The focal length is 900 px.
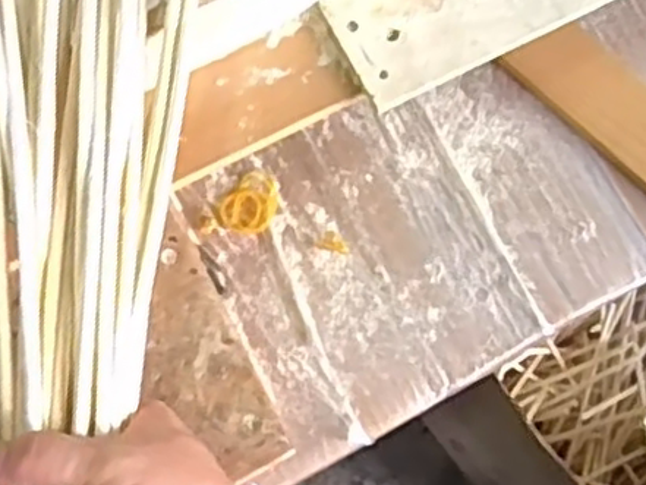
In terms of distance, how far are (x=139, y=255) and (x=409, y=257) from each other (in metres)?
0.246

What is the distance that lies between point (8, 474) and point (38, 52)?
0.639 ft

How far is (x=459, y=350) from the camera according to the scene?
2.048 feet

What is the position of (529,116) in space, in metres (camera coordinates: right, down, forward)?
(0.152, -0.093, 0.656)

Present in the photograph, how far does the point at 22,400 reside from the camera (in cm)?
41.5

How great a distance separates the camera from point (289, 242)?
636mm

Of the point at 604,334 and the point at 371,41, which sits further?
the point at 604,334

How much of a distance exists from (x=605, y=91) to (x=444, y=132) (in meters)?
0.117

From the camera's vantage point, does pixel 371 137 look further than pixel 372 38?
Yes

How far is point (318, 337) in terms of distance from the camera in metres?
0.623

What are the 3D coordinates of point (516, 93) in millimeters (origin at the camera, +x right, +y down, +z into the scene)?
(144, -111, 659)

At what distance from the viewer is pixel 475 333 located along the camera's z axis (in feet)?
2.053

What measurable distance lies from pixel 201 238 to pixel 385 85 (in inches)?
7.59

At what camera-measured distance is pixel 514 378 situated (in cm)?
109.8

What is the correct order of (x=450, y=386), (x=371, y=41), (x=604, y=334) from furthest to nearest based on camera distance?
(x=604, y=334), (x=450, y=386), (x=371, y=41)

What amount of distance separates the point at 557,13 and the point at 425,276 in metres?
0.204

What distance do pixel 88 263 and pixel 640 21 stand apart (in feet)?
1.505

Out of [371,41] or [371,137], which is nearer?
[371,41]

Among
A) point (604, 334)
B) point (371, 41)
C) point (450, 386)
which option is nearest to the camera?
point (371, 41)

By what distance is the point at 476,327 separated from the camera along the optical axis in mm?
626

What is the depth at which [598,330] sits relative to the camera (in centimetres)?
107.4

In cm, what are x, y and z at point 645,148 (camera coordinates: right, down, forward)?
(22.5, -6.6, 62.2)

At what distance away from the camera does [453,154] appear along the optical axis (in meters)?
0.651
